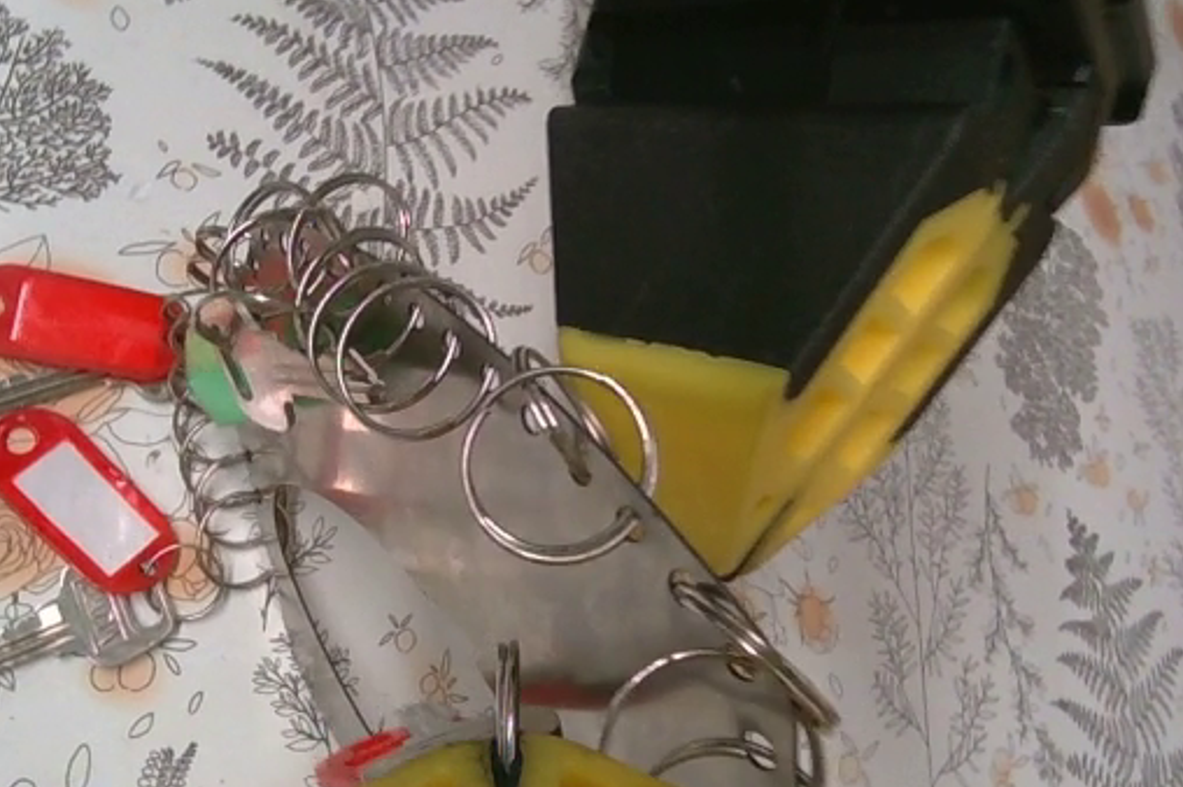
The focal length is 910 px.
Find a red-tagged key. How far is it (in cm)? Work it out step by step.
Pixel: (52, 476)
Edge pixels: (44, 536), (114, 466)
Apparent size = sqrt((114 - 44)^2 + (536 - 466)^2) = 99 px
Real size: about 2.1 cm
Depth = focal length * real size / apparent size = 910 * 2.1 / 99 = 19.3 cm
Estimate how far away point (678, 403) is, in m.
0.117
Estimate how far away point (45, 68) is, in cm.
21.9
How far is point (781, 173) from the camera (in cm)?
10.8
